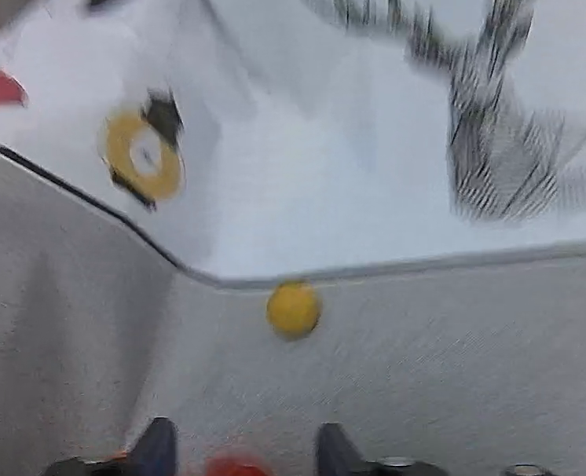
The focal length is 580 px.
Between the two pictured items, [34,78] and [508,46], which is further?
[34,78]

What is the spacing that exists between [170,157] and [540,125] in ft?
0.715

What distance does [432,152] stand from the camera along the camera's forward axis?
0.314 meters

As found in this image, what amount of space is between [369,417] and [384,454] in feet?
0.064

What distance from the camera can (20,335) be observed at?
0.854ft

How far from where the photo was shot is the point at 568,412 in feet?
0.645

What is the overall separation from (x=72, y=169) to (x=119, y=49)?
0.327 ft

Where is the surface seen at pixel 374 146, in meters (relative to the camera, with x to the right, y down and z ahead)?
(0.047, -0.054, 0.338)

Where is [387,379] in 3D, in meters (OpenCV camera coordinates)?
(0.041, 0.060, 0.246)

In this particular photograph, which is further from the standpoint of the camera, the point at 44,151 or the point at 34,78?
the point at 34,78

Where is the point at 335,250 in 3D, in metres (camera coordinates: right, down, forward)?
(0.023, 0.006, 0.315)

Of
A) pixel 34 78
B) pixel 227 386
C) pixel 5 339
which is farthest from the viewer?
pixel 34 78

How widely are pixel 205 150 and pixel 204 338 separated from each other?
0.133 meters

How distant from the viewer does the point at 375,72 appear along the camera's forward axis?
34.1cm

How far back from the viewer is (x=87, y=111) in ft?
1.032

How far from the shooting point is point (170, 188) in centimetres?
35.2

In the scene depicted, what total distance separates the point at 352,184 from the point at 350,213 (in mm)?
21

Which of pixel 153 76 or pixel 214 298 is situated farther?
pixel 153 76

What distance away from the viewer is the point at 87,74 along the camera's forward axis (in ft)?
1.083

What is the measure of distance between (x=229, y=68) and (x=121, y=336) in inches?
7.69

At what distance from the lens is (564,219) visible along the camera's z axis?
256 mm

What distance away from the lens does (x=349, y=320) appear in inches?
10.95

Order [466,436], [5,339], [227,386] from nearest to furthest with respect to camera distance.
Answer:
[466,436]
[5,339]
[227,386]
